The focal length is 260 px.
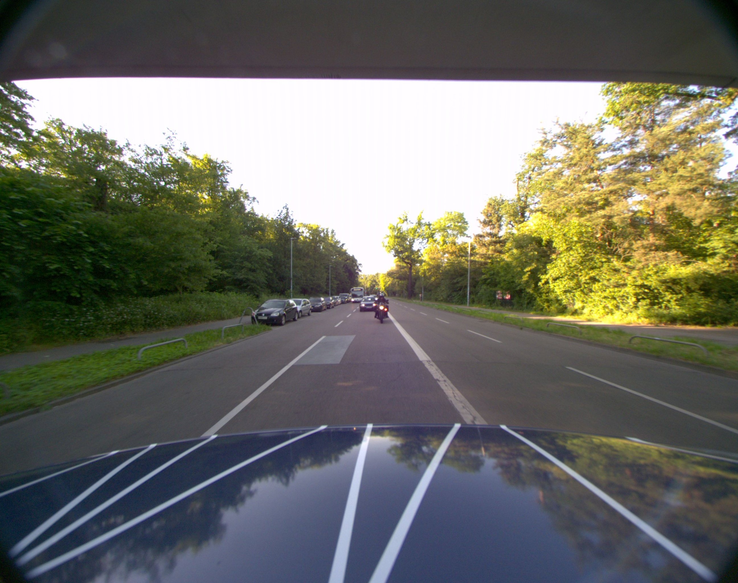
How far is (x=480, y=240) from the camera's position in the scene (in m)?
33.2

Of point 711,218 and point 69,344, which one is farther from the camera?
point 711,218

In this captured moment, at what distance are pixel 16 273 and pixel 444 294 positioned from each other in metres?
38.8

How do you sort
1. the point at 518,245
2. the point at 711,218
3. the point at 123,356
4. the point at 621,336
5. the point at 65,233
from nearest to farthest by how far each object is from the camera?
the point at 123,356 < the point at 65,233 < the point at 621,336 < the point at 711,218 < the point at 518,245

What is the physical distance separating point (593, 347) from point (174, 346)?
42.8 feet

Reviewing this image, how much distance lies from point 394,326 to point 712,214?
14.9 metres

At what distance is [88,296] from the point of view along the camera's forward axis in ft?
27.5

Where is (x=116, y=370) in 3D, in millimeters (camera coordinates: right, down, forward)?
(-5804, 1745, 5919)

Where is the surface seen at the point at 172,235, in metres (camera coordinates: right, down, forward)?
(-8.05, -2.40, 10.55)

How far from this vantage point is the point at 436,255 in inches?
1853

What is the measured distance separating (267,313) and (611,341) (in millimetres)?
14853

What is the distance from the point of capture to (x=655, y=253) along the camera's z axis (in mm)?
14473

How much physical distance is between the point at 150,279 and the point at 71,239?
8.45 feet

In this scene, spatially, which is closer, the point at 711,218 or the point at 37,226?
the point at 37,226

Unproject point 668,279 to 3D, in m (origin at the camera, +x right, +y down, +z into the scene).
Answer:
(14.05, -0.70, 12.21)

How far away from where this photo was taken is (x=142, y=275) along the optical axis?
33.4ft

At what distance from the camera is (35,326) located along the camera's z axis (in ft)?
24.9

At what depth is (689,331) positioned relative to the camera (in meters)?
11.3

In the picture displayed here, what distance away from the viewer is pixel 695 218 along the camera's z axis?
11807 mm

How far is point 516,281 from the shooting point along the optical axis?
67.7ft

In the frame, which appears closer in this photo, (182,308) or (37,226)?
(37,226)

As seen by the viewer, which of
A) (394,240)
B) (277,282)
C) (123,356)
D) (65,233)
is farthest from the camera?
(394,240)

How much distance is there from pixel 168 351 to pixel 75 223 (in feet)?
16.6
